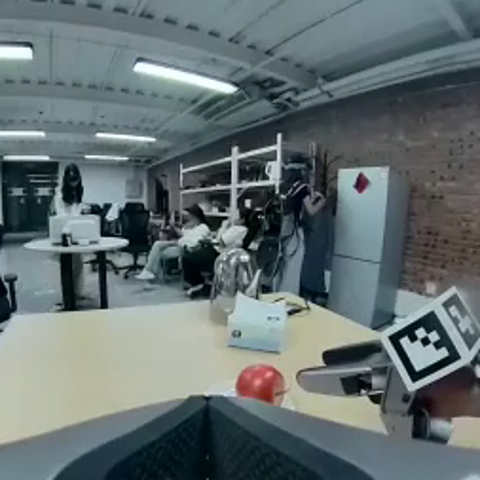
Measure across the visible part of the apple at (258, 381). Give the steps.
Physical span: about 7.3 cm
Edge pixels: (238, 377), (285, 387)
Span in pixels = sqrt((285 - 238)^2 + (387 - 377)^2) = 48 px
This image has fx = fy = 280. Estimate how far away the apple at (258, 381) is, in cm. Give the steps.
Depth = focal length * physical span / span in pixels = 280 * 7.3 / 48 = 42.6 cm
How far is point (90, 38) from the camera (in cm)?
232.3
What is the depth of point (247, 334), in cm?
65.6
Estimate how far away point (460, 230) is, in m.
2.005
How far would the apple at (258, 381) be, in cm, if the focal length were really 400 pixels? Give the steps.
Depth = focal length * physical span / span in pixels = 400 * 7.3 / 48 = 60.8 cm
